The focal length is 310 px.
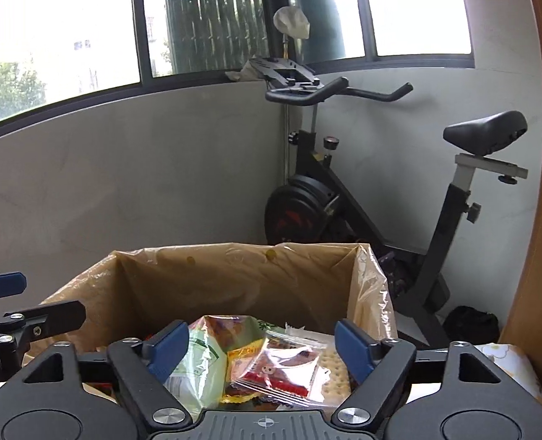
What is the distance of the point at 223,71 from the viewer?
4.078 ft

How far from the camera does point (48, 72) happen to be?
88.8 cm

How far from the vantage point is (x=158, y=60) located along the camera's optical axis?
1166 millimetres

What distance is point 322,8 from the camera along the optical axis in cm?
125.1

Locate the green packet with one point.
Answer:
(197, 365)

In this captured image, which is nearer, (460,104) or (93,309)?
(93,309)

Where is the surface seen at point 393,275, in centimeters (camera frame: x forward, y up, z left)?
(83.5, -15.2, -34.8)

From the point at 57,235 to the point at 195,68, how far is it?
0.91m

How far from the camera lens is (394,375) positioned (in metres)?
0.07

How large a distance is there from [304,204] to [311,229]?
86 mm

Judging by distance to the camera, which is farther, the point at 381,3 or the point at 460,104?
the point at 381,3

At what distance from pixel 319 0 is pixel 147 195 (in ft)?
3.98

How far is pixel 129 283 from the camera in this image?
330 mm

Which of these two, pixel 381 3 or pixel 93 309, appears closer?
pixel 93 309

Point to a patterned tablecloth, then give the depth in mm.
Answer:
[507, 356], 329 mm

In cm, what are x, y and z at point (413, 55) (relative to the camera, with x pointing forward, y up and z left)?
(95.6, 61.9, -52.0)

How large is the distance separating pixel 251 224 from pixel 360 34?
3.202ft

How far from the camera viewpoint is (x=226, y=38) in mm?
1342

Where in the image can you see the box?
[235,277]

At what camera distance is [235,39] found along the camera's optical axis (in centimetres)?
136.9
